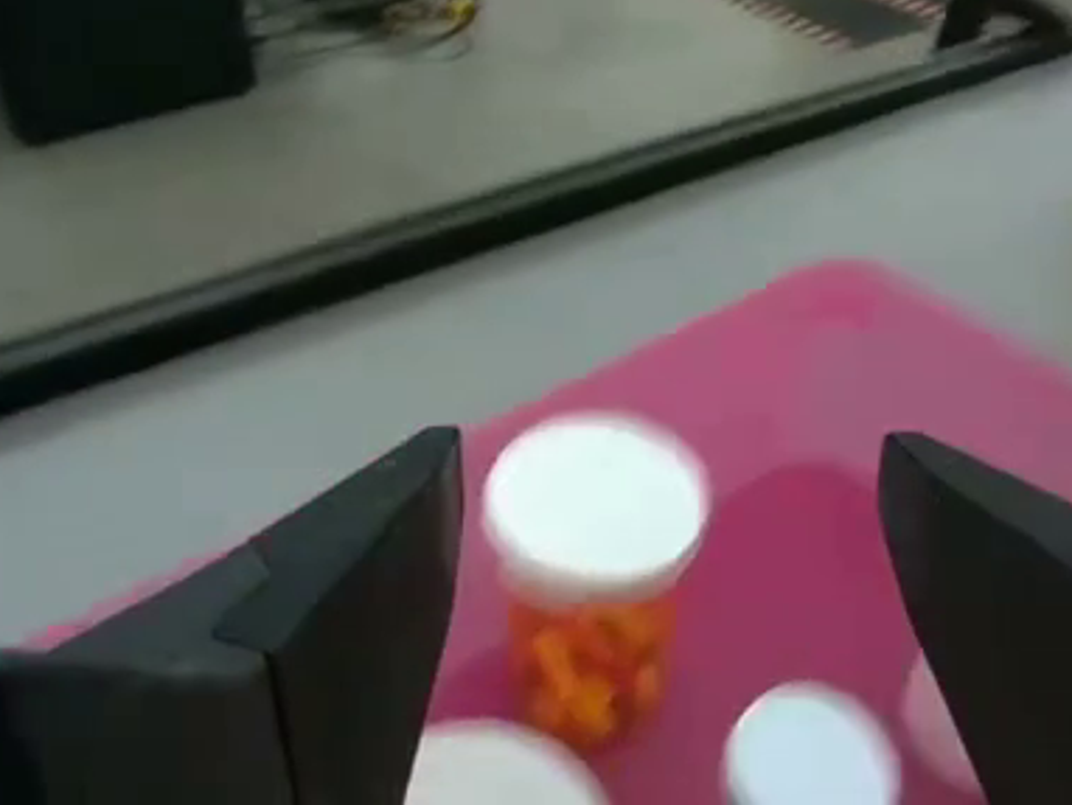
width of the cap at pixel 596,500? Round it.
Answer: About 2 inches, judging by the image.
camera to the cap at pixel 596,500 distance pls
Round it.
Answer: Somewhere near 7 inches.
